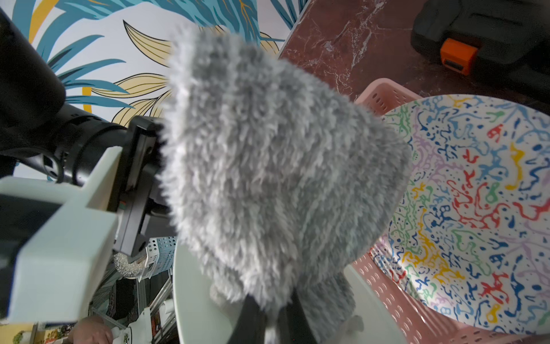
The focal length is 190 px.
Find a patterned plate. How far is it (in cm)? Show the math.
Pixel: (463, 248)
Edge pixels: (460, 95), (460, 321)
Span in the image = 321 - 95 = 226 px
Real span ≈ 24.6 cm
Depth = focal length * real span / span in the image = 190 * 24.6 / 226 = 20.7 cm
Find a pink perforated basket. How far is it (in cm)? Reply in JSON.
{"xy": [426, 327], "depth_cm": 26.4}
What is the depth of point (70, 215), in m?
0.077
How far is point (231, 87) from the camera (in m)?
0.051
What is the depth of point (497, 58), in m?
0.209
